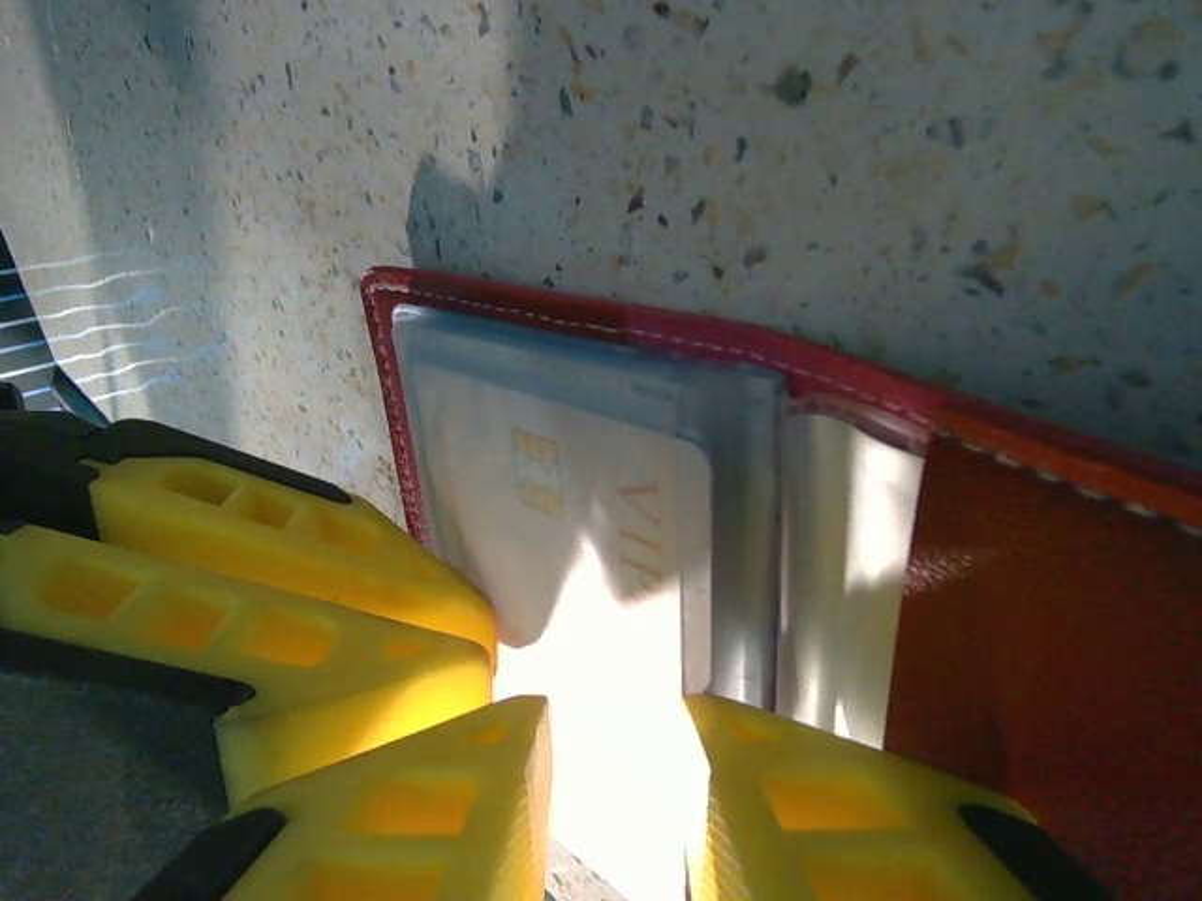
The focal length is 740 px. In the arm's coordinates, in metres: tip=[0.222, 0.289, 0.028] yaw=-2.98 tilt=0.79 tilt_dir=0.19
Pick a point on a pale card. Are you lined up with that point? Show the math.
Pale card: at (564, 507)
Where the gripper would land if lowered vertically: (652, 700)
Error right in the image: about -0.015 m
Error up in the image: about 0.024 m
Image right, in the arm's axes = (cos(yaw), sin(yaw)) = (cos(-2.98), sin(-2.98)) = (-0.987, -0.161)
Image up, in the arm's axes = (-sin(yaw), cos(yaw)) = (0.161, -0.987)
Move = error right * image right + error up * image up = -0.015 * (-0.987, -0.161) + 0.024 * (0.161, -0.987) = (0.019, -0.021) m
Goal = tip + move = (0.222, 0.289) + (0.019, -0.021) = (0.241, 0.268) m
Distance to move = sqrt(0.019^2 + (-0.021)^2) = 0.028 m
Lined up (within 0.02 m)? 0.028 >= 0.02, so no
